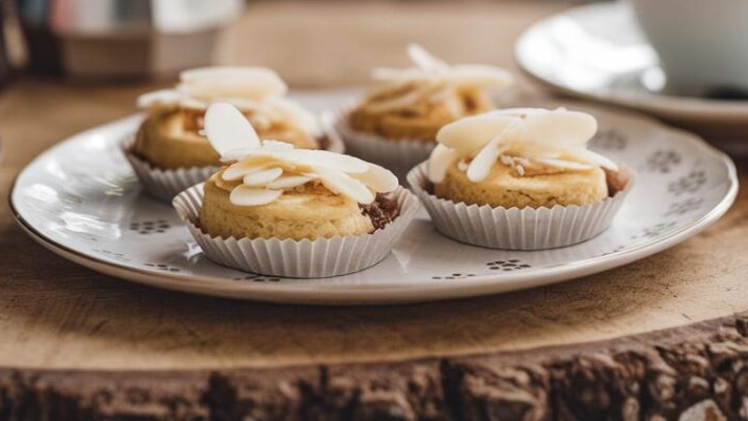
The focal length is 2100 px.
End to end, the white ceramic plate located at x=419, y=264 spans about one hundred seventy-one millimetres.
In camera coordinates, the paper cupcake liner located at x=297, y=249 has a depth of four hundred seventy-seven millimetres.
The estimate for the length of the golden brown pastry located at x=521, y=160 is forty-seven millimetres.
